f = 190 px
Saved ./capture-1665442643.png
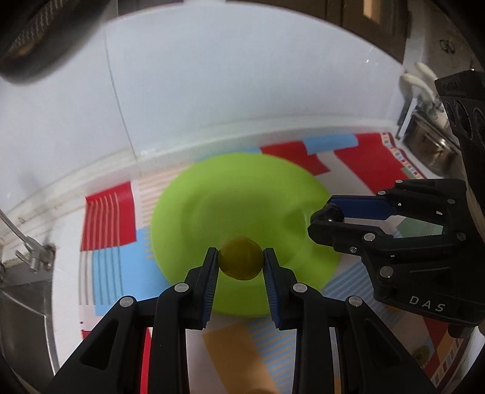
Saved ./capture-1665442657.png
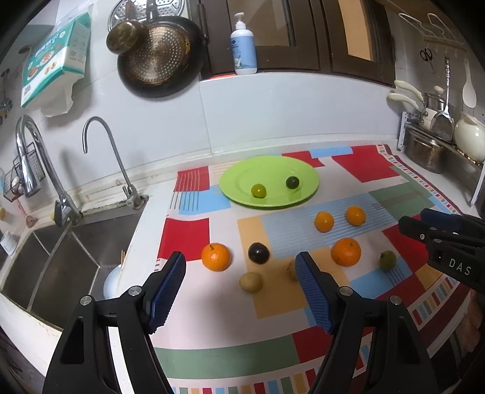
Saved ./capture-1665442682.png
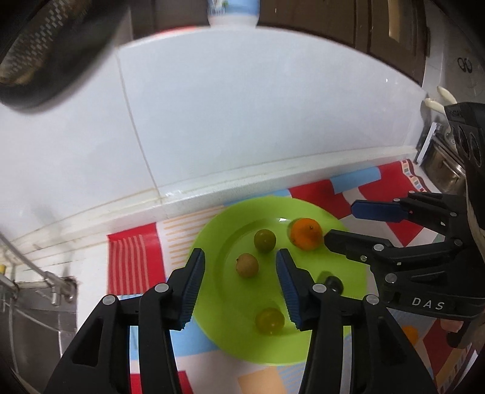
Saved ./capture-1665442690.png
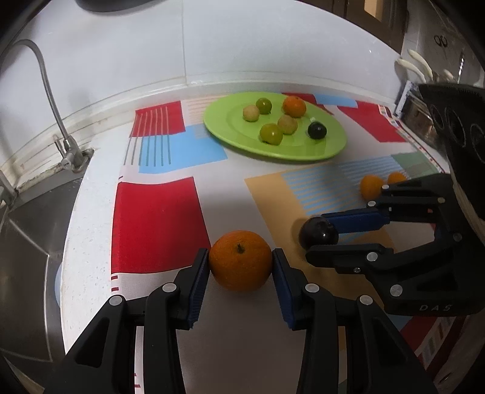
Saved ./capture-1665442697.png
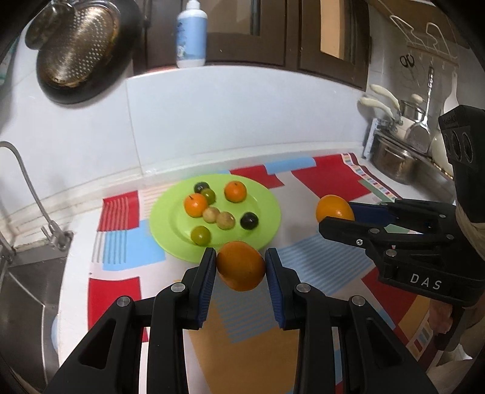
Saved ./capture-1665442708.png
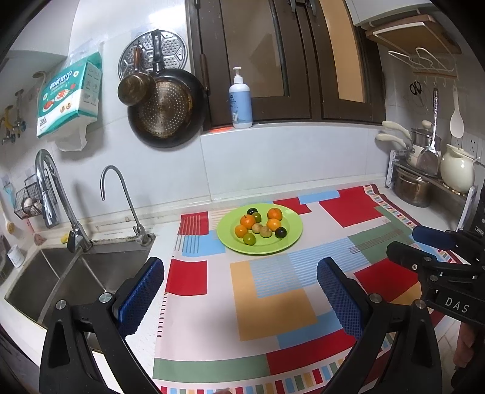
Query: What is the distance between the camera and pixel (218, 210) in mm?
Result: 570
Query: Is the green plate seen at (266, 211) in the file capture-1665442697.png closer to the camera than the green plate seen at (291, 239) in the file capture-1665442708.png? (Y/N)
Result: Y
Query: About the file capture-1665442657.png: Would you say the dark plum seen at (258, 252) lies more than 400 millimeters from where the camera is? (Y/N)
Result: N
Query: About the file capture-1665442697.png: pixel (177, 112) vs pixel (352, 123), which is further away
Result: pixel (352, 123)
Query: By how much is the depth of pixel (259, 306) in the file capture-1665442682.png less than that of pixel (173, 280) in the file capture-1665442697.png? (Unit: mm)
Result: 38
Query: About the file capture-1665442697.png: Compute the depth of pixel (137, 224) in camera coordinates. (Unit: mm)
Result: 294
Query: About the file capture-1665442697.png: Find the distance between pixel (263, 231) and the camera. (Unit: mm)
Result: 274
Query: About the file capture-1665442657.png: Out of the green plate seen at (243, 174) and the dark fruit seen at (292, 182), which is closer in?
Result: dark fruit
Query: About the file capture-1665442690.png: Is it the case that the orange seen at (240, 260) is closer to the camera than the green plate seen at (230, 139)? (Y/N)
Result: Y
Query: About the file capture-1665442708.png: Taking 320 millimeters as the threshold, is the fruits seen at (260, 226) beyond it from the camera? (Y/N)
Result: Y
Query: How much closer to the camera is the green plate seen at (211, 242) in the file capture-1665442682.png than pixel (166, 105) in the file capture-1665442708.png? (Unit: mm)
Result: 165
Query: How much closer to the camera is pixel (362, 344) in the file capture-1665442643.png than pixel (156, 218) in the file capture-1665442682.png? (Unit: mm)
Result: 206
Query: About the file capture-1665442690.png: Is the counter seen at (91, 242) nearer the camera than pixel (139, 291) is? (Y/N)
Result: N
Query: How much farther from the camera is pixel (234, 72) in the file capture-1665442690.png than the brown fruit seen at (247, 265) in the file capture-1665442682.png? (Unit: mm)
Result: 98
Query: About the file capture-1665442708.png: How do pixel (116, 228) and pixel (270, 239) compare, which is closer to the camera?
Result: pixel (270, 239)
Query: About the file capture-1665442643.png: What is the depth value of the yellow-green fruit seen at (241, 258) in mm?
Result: 101
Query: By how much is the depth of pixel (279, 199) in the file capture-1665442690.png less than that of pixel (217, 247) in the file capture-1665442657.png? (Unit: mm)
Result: 63
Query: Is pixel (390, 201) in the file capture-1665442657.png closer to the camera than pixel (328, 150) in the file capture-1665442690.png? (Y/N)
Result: N
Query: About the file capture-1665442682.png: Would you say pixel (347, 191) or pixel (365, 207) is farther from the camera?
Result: pixel (347, 191)
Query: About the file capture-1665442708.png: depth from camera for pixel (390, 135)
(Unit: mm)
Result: 472
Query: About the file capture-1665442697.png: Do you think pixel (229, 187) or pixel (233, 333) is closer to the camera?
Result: pixel (233, 333)
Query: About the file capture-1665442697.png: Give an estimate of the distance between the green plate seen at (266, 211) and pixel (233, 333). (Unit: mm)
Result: 196
